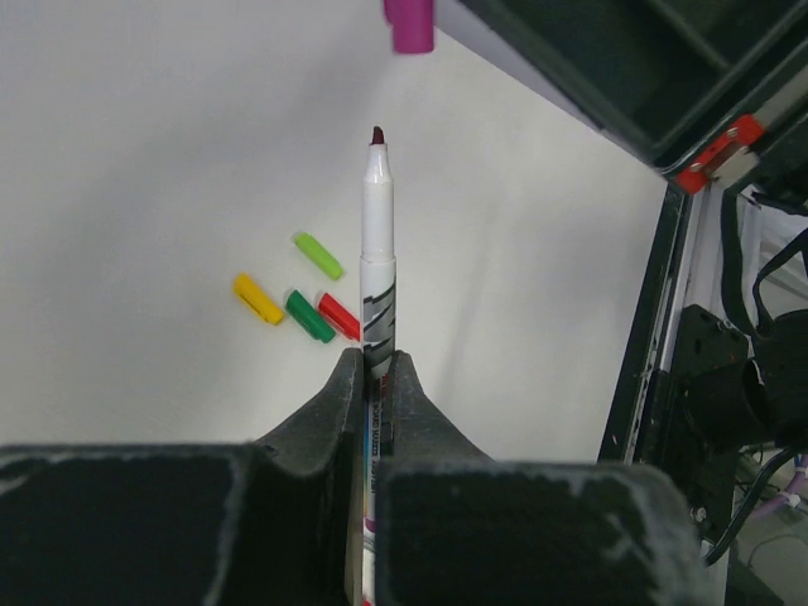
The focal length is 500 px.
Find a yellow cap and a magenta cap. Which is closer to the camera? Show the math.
Yellow cap: pixel (248, 291), depth ≈ 33.1 cm
Magenta cap: pixel (410, 18), depth ≈ 11.7 cm
Compare the depths: 11.7 < 33.1
Closer: magenta cap
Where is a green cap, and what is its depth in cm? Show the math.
Pixel: (298, 308)
Edges: (287, 296), (330, 339)
Size in pixels = sqrt((330 - 287)^2 + (339 - 296)^2) = 61 px
Physical size ≈ 4.1 cm
Distance = focal length * physical size / size in pixels = 500 * 4.1 / 61 = 33.6 cm
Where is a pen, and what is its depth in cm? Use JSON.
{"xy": [376, 261], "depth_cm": 12.8}
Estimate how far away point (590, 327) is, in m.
0.42
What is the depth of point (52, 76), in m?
0.36
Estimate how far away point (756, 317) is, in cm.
47.8
